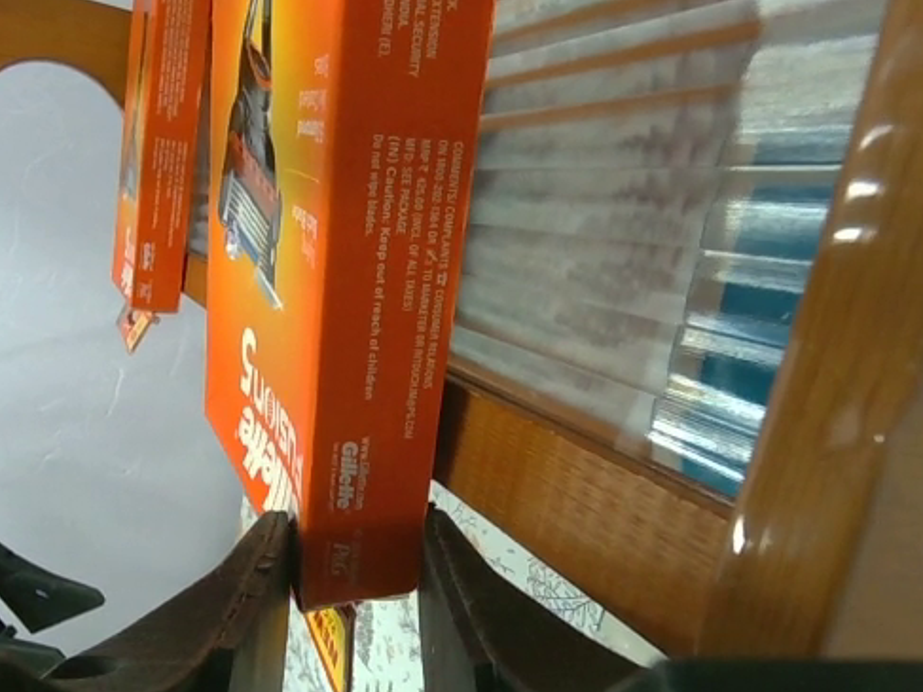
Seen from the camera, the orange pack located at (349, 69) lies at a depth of 4.0 in.
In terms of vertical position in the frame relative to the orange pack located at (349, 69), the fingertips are further down.
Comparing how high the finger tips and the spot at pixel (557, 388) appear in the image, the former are lower.
